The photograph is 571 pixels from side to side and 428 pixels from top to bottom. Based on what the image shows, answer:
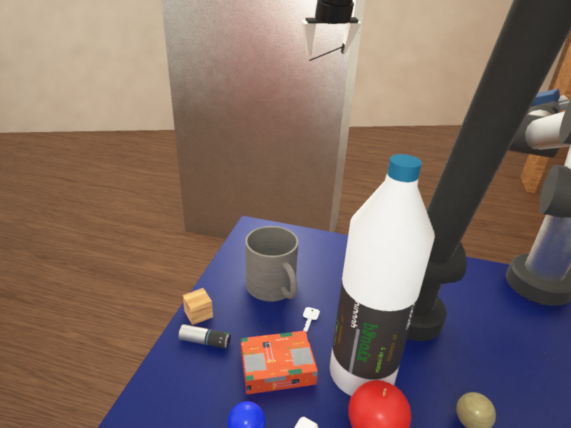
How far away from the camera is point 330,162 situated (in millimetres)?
1793

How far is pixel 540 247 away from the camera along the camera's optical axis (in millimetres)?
684

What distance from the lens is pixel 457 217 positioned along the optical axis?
506mm

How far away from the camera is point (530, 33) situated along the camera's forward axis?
36.5 centimetres

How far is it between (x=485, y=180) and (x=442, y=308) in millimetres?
241

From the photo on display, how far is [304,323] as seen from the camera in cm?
64.3

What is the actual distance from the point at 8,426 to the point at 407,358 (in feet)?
4.306

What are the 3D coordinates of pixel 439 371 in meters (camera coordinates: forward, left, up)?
(0.579, -0.209, -0.214)

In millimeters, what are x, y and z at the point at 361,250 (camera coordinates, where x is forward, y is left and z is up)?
(435, -78, -38)

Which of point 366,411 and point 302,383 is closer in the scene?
point 366,411

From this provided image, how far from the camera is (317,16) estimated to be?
84.1 cm

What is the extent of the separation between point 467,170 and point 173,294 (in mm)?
1558

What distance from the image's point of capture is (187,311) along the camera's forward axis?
63.8 centimetres

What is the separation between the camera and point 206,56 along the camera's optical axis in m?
1.702

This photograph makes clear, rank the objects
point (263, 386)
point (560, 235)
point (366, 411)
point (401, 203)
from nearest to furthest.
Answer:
point (401, 203) < point (366, 411) < point (263, 386) < point (560, 235)

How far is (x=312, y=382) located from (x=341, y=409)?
48 mm

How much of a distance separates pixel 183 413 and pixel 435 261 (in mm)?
369

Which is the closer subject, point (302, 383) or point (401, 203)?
point (401, 203)

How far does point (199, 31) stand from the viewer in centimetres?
165.7

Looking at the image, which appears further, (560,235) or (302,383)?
(560,235)

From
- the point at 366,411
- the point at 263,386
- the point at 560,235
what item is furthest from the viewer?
the point at 560,235

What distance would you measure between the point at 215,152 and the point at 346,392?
1516mm

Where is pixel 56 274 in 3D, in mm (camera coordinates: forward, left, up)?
(1886, 1017, -271)
